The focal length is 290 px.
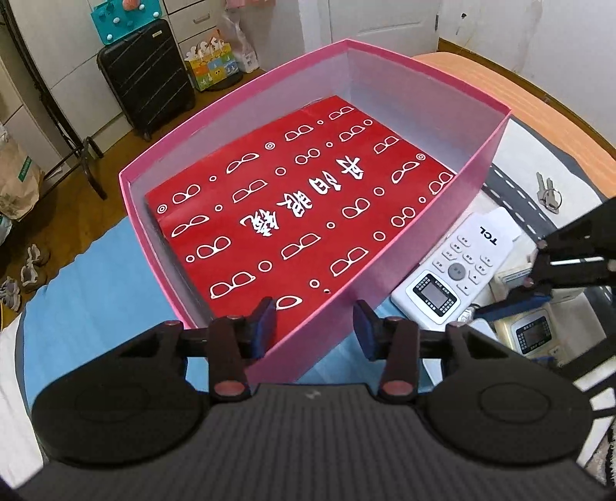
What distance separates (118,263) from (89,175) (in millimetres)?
959

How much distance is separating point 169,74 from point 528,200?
1432 millimetres

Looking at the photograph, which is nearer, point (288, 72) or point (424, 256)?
point (424, 256)

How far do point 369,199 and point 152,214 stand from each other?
191 mm

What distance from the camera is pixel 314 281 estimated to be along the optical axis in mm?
202

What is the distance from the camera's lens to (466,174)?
0.577 ft

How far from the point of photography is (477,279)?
0.697ft

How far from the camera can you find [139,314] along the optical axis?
260 mm

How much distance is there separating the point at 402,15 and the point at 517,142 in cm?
135.6

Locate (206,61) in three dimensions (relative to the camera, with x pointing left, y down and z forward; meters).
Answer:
(0.556, -0.952, 1.262)

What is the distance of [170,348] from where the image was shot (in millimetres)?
73

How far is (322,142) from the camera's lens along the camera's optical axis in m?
0.27

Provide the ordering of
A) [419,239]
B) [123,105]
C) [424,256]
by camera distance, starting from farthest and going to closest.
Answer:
[123,105] > [424,256] > [419,239]

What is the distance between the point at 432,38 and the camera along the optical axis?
1356mm

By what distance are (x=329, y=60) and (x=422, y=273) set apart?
24.7 cm

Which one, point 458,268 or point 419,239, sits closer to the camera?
point 419,239

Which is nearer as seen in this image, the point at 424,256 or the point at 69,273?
the point at 424,256

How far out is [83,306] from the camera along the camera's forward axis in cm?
27.3

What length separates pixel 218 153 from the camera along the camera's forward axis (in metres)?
0.26

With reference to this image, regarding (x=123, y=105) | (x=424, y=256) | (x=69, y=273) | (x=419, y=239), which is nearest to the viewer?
(x=419, y=239)

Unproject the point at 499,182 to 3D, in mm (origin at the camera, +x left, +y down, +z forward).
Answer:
(-224, -66, 279)

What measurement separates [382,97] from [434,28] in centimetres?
168.3

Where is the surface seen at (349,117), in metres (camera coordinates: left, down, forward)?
(-0.044, -0.133, 0.294)
